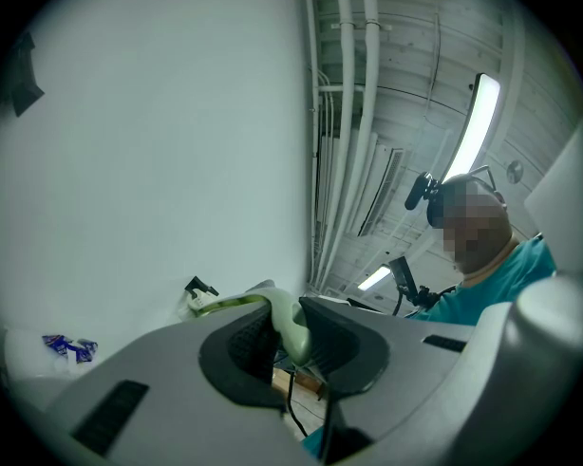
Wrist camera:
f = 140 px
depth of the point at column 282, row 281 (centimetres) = 203
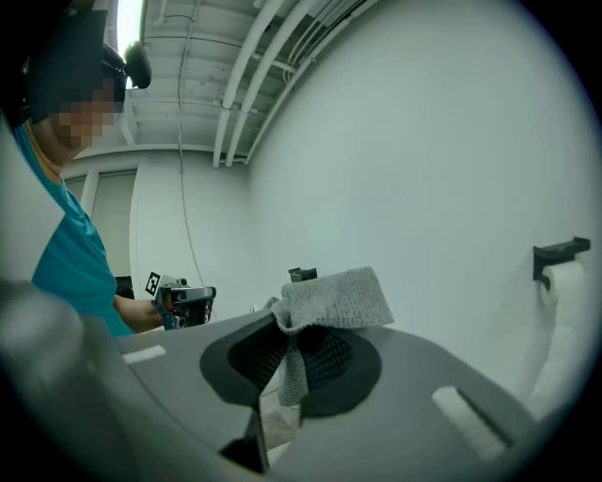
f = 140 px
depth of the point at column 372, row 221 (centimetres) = 55
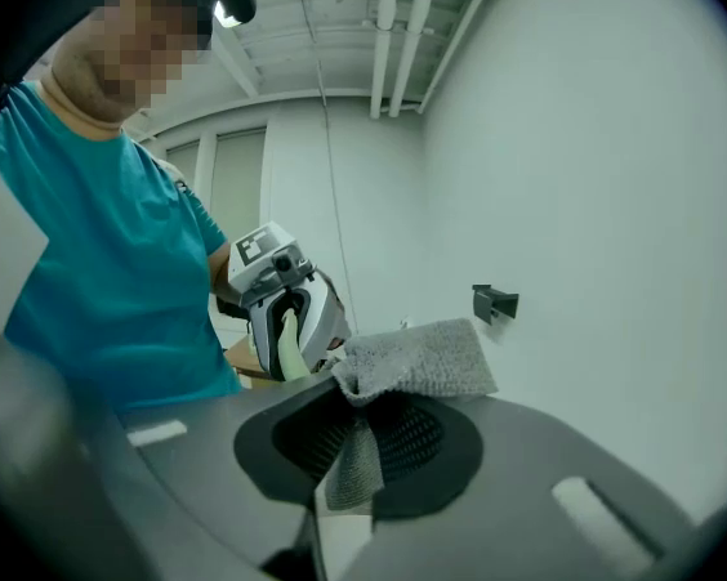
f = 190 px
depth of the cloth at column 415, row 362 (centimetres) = 8
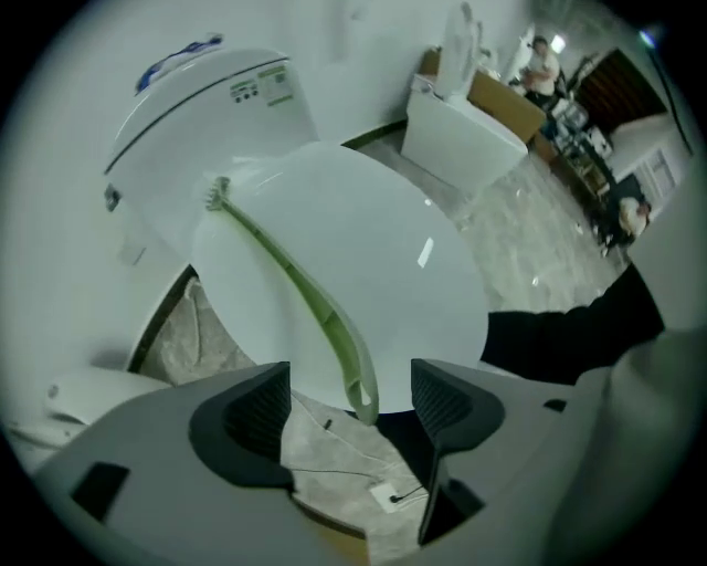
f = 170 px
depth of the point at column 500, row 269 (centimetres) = 76
